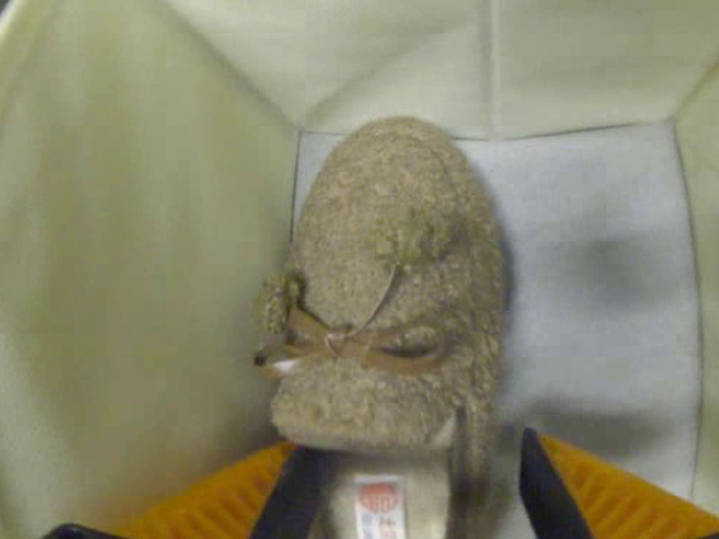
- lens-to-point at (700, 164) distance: 16.0 centimetres
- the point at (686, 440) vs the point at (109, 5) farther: The point at (686, 440)
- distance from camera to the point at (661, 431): 16.5 centimetres
